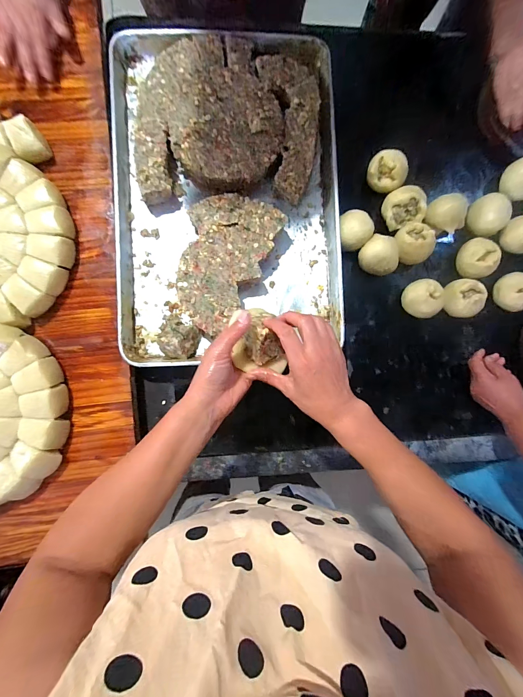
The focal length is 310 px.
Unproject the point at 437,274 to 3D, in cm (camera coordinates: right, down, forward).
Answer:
(37.0, -15.6, 64.1)

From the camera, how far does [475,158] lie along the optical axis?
25.38 inches

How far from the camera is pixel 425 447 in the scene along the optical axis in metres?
0.632

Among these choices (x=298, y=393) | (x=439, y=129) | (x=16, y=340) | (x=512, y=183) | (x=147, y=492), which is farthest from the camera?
(x=439, y=129)

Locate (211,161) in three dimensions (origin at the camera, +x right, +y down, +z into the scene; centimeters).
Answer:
(-8.9, -33.4, 54.6)

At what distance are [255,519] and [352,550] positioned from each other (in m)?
0.091

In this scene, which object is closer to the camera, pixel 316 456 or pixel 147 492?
pixel 147 492

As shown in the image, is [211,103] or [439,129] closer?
[211,103]

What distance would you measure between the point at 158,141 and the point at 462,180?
623 mm

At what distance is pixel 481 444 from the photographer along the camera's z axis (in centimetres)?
64.3

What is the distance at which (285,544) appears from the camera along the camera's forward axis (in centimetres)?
26.9

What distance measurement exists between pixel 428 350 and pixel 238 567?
0.547 meters

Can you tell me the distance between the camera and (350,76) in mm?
791

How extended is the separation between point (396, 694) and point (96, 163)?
0.752 meters

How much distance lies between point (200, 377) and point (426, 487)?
0.281 metres

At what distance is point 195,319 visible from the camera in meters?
0.532

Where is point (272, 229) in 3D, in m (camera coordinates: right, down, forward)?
(0.020, -0.213, 0.545)

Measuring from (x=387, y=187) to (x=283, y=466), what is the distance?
1.911 ft

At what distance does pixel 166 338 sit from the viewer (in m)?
0.534

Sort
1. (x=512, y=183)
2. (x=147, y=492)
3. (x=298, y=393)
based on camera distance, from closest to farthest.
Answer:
(x=147, y=492), (x=298, y=393), (x=512, y=183)

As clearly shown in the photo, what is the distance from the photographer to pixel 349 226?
22.00 inches

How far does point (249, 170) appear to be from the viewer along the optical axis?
55.4 centimetres

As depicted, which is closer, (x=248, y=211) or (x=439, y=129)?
(x=248, y=211)
